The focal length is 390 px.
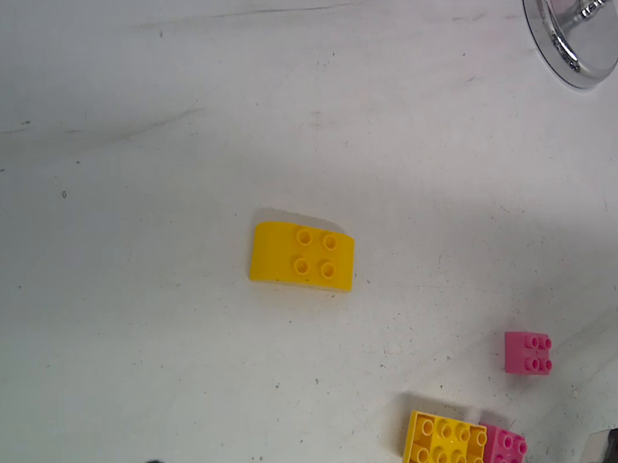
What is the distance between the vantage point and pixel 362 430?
0.236 meters

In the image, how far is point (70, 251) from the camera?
8.04 inches

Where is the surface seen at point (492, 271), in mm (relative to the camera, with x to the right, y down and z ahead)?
(155, 32, 303)

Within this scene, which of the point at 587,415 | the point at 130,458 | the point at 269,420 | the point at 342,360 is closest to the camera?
the point at 130,458

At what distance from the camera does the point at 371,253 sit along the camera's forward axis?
0.865 feet

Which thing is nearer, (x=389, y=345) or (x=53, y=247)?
(x=53, y=247)

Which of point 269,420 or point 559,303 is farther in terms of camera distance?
point 559,303

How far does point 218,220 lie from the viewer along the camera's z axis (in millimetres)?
231

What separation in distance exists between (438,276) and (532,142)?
7.07 inches

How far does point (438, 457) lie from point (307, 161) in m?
0.198

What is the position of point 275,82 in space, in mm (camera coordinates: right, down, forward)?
(-18, -87, 261)

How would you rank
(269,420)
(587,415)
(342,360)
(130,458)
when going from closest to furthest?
(130,458) < (269,420) < (342,360) < (587,415)

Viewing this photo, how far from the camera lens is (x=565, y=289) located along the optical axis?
1.098 ft

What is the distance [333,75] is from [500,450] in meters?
0.277

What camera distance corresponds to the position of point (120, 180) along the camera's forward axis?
0.218 meters

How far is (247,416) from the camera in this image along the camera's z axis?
0.706 ft

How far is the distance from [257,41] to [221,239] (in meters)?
0.121

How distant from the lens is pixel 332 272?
0.228m

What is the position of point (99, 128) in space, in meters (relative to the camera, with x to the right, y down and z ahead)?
(-0.101, -0.047, 0.220)

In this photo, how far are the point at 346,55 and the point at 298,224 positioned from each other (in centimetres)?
12.4

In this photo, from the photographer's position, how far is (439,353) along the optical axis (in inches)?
10.58

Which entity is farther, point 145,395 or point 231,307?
point 231,307

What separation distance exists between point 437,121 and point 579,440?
300mm
